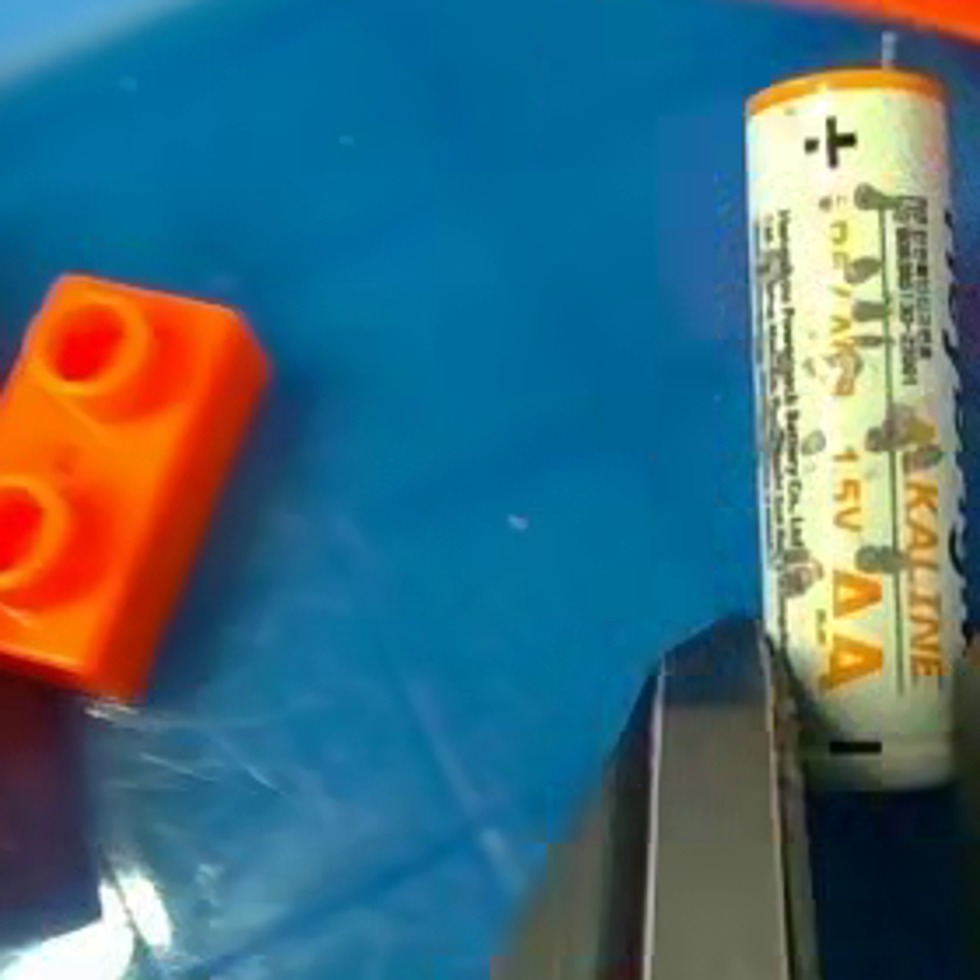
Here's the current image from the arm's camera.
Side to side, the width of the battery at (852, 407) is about 14mm.
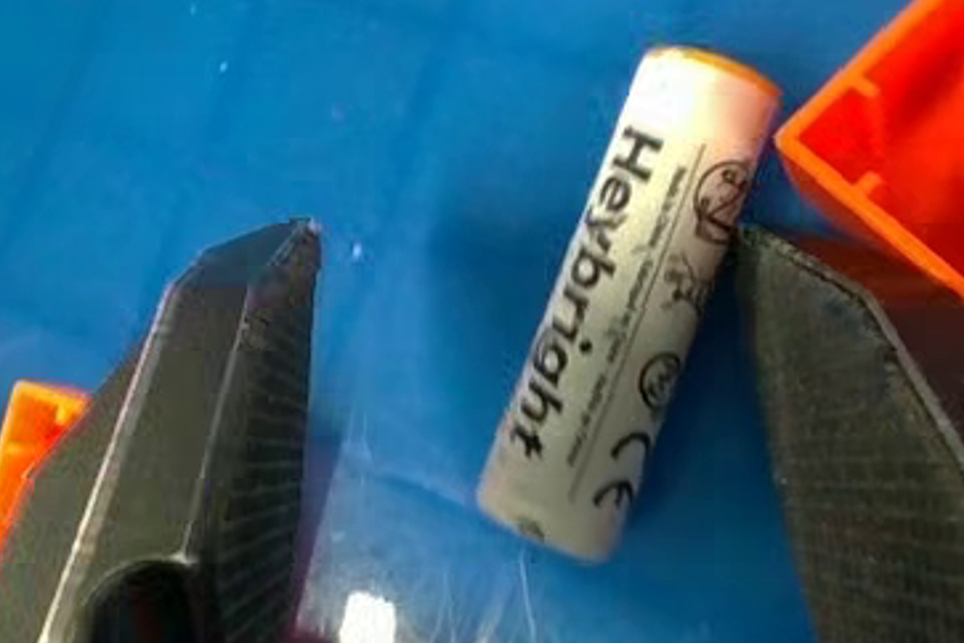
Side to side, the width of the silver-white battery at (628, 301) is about 14mm.
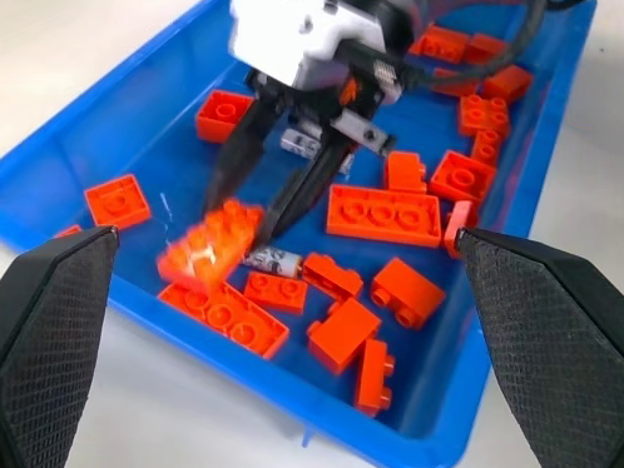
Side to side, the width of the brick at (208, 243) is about 29mm.
